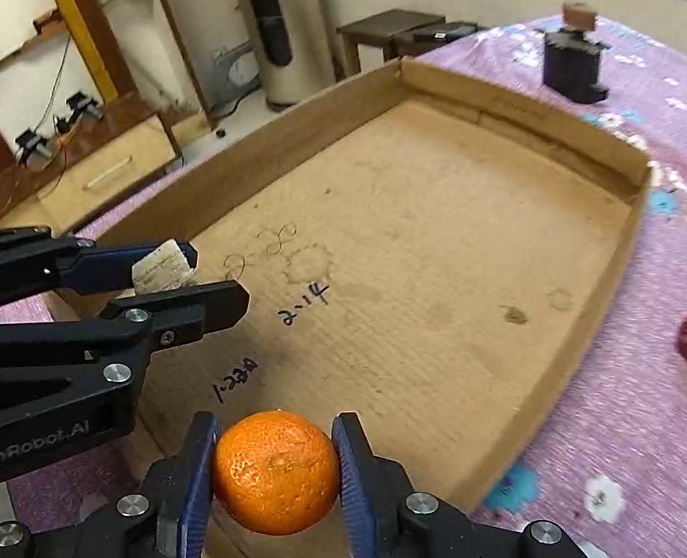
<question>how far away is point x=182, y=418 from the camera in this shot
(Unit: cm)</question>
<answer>~16.7 centimeters</answer>
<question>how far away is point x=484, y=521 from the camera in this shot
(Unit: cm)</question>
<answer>~13.4 centimeters</answer>
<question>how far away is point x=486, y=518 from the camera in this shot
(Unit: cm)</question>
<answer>~13.5 centimeters</answer>
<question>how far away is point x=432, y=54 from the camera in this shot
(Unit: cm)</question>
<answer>~40.2 centimeters</answer>
